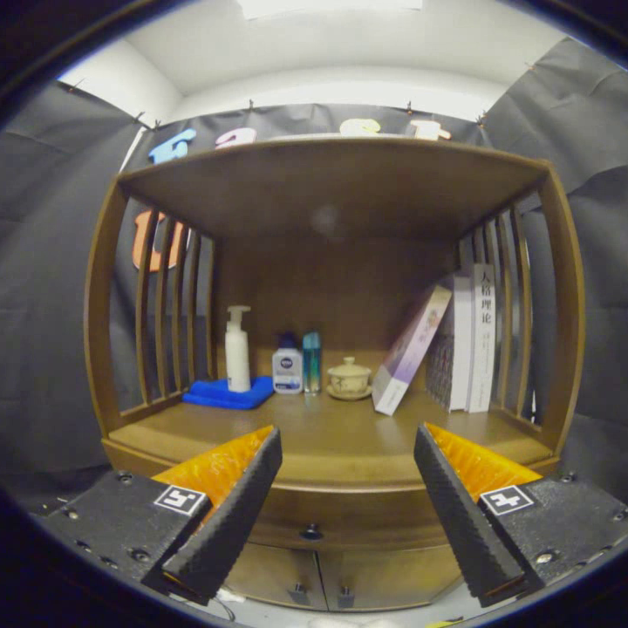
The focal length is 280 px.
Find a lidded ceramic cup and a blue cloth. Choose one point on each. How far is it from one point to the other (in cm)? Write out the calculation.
Lidded ceramic cup: pixel (350, 378), depth: about 47.5 cm
Blue cloth: pixel (228, 394), depth: about 41.8 cm
Difference across the image: about 20.3 cm
Depth difference = 47.5 - 41.8 = 5.7 cm
Total distance = sqrt(difference across the image^2 + depth difference^2) = sqrt(20.3^2 + 5.7^2) = 21.1 cm
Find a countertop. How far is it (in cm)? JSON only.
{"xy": [341, 440], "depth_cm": 31.7}
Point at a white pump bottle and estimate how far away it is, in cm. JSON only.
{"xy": [236, 349], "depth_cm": 48.0}
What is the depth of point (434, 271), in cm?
55.4
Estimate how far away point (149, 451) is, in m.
0.22
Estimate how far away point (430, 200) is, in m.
0.36
